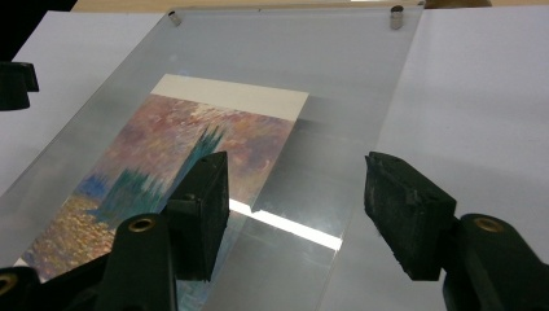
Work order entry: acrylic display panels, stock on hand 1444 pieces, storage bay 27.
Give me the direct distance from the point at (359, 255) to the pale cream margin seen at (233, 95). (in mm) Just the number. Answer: 126
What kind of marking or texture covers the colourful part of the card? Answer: Painterly brushstrokes
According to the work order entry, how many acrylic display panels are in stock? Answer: There are 1444 pieces in stock.
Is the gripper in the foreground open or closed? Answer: The gripper is open.
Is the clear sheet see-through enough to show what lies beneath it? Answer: Yes, it is
